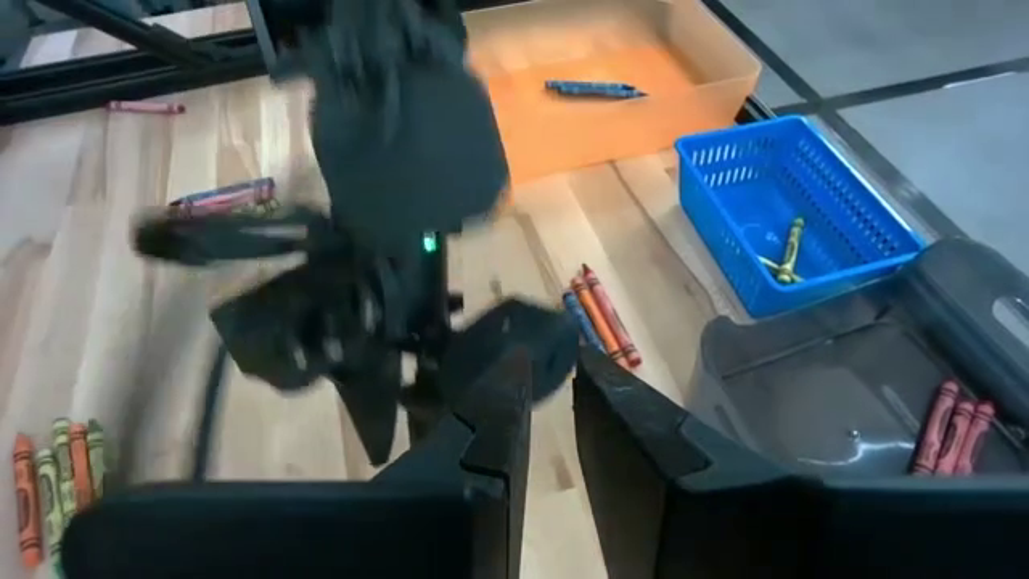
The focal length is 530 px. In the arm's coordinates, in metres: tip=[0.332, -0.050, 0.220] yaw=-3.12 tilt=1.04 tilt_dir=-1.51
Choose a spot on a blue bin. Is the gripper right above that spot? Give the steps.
Blue bin: pixel (766, 176)
Spot straight below the gripper: (559, 575)
Gap right in the picture ≈ 0.195 m
Gap up in the picture ≈ 0.300 m
Picture right, in the arm's axes = (cos(yaw), sin(yaw)) = (cos(-3.12), sin(-3.12)) = (-1.000, -0.022)
Picture up, in the arm's axes = (-sin(yaw), cos(yaw)) = (0.022, -1.000)
Move = gap right · picture right + gap up · picture up = 0.195 · (-1.000, -0.022) + 0.300 · (0.022, -1.000) = (-0.188, -0.304) m
Target = tip + move = (0.332, -0.050) + (-0.188, -0.304) = (0.144, -0.354) m
Length of the move = √((-0.188)² + (-0.304)²) = 0.357 m
Lined up (within 0.02 m)? 0.357 ≥ 0.02, so no
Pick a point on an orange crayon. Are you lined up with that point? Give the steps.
Orange crayon: pixel (29, 529)
Spot straight below the gripper: (559, 575)
Gap right in the picture ≈ -0.308 m
Gap up in the picture ≈ 0.025 m
Picture right, in the arm's axes = (cos(yaw), sin(yaw)) = (cos(-3.12), sin(-3.12)) = (-1.000, -0.022)
Picture up, in the arm's axes = (-sin(yaw), cos(yaw)) = (0.022, -1.000)
Move = gap right · picture right + gap up · picture up = -0.308 · (-1.000, -0.022) + 0.025 · (0.022, -1.000) = (0.309, -0.018) m
Target = tip + move = (0.332, -0.050) + (0.309, -0.018) = (0.641, -0.068) m
Length of the move = √(0.309² + (-0.018)²) = 0.310 m
Lined up (within 0.02 m)? 0.310 ≥ 0.02, so no
